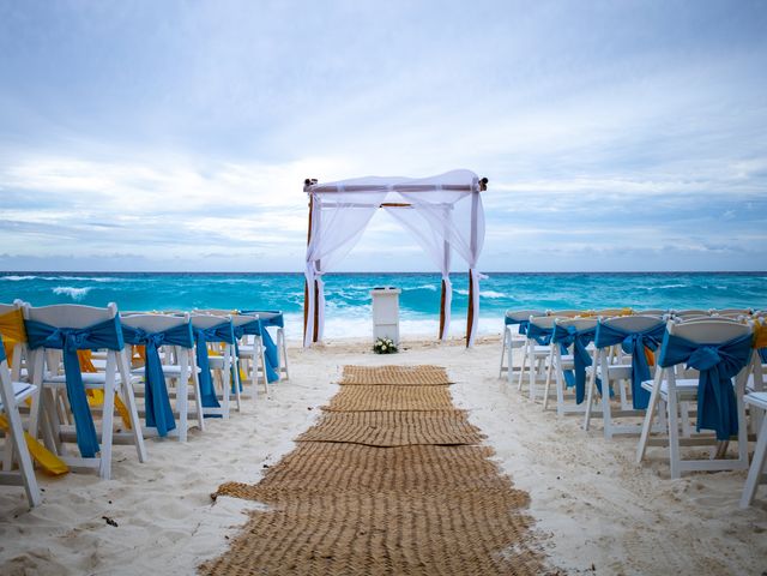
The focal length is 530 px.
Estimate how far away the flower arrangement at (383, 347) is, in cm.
864.1
